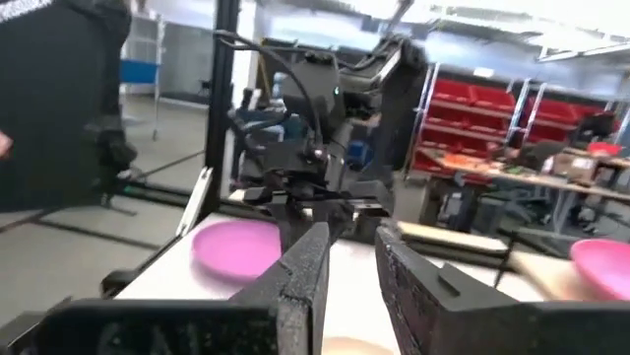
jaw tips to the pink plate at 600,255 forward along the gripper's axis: 227mm.
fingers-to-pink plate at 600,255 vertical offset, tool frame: Down: 163mm.
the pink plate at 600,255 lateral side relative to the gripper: Right.
